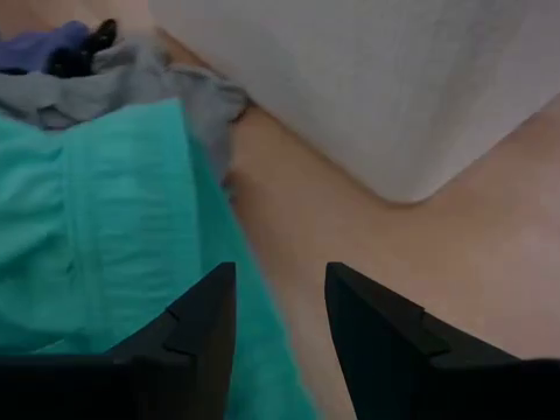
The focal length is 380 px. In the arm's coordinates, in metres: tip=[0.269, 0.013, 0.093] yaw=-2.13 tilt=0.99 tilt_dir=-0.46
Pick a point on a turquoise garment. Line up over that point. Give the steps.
Turquoise garment: pixel (46, 232)
Where the gripper would land: (299, 365)
Error right in the image ≈ -0.087 m
Error up in the image ≈ 0.028 m
Image right, in the arm's axes = (cos(yaw), sin(yaw)) = (cos(-2.13), sin(-2.13)) = (-0.531, -0.848)
Image up, in the arm's axes = (-sin(yaw), cos(yaw)) = (0.848, -0.531)
Move = error right × image right + error up × image up = -0.087 × (-0.531, -0.848) + 0.028 × (0.848, -0.531) = (0.070, 0.059) m
New position = tip + move = (0.269, 0.013) + (0.070, 0.059) = (0.339, 0.072) m
Length of the move = √(0.070² + 0.059²) = 0.092 m
Lined up before moving (within 0.02 m)? 0.092 ≥ 0.02, so no
